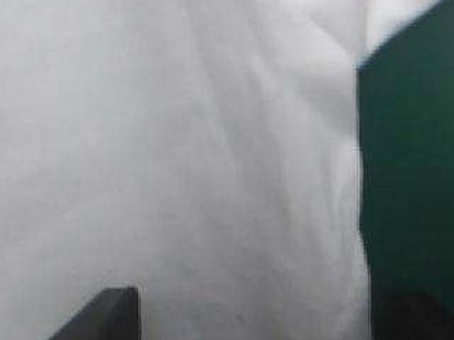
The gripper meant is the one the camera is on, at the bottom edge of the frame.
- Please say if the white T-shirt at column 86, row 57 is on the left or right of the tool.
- left
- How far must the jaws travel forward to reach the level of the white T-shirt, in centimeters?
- ~1.3 cm
